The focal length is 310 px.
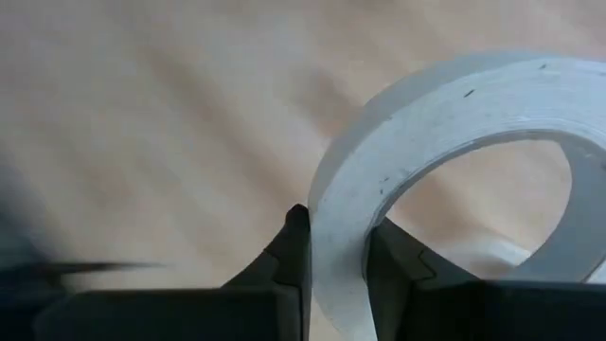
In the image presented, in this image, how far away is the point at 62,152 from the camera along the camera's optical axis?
38.3cm

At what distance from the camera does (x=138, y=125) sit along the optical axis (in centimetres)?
33.3

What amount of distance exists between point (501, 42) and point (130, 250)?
0.429m

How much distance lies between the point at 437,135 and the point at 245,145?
232 millimetres

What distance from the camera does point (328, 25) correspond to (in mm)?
249

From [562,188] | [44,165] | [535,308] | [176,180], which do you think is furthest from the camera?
[44,165]

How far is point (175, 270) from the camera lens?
350 mm

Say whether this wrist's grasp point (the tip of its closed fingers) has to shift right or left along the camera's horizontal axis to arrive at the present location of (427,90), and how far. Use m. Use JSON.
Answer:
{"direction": "right", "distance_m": 0.019}

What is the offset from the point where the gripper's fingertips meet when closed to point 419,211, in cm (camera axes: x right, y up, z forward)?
(8.0, -1.5, 14.0)

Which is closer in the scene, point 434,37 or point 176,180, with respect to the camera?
point 434,37

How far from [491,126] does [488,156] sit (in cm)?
16.9

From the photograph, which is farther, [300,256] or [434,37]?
[434,37]

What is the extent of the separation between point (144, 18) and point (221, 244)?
244 millimetres

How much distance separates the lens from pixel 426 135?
80mm

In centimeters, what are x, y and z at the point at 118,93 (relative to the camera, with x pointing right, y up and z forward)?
(-21.0, 8.6, 33.5)

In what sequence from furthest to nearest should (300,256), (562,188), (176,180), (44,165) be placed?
1. (44,165)
2. (176,180)
3. (562,188)
4. (300,256)

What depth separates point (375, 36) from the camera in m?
0.238

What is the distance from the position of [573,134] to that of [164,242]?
0.368 m

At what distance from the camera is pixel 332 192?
0.085 metres

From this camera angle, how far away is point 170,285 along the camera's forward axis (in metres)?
0.357

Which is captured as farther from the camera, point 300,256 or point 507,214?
point 507,214

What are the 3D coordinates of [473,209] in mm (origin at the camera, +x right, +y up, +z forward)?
(127, -30, 235)

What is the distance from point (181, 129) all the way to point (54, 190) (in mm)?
233

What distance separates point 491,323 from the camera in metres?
0.041

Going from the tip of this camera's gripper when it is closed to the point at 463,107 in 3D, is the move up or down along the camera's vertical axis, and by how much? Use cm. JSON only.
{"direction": "up", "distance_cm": 3.5}

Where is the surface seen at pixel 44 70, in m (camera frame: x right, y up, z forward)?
(-0.323, 0.122, 0.370)

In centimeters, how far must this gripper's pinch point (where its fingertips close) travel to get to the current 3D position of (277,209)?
18.8
